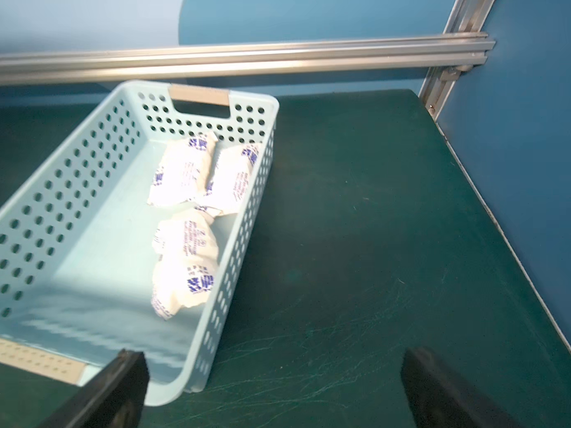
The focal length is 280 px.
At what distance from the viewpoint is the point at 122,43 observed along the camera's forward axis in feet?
1.34

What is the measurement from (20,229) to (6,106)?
1.212ft

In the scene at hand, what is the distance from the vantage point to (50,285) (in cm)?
27.2

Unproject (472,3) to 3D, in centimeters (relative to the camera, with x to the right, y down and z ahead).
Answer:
(25.4, -26.9, 39.5)

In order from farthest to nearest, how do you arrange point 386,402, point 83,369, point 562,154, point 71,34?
point 71,34 → point 562,154 → point 386,402 → point 83,369

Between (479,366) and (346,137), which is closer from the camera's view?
(479,366)

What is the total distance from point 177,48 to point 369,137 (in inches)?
12.18

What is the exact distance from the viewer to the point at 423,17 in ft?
1.38

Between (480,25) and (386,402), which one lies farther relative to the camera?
(480,25)

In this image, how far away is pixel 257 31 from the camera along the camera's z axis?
41.8 cm

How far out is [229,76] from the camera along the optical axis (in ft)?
1.47

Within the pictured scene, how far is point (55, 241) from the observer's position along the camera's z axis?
277mm

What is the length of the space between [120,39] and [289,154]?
0.31 meters

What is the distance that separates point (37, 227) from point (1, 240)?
0.03 meters

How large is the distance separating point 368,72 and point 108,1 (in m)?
0.41

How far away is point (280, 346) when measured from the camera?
0.25 metres

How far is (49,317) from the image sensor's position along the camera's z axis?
25.6cm

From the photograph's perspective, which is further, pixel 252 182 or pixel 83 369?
pixel 252 182

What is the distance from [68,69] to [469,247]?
0.57 meters

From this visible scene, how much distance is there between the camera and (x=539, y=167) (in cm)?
31.4

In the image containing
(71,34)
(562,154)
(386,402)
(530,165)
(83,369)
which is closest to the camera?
(83,369)

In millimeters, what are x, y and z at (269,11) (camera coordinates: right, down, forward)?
(-25, -274, 400)

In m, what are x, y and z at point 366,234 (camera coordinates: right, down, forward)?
(0.091, 0.021, 0.326)
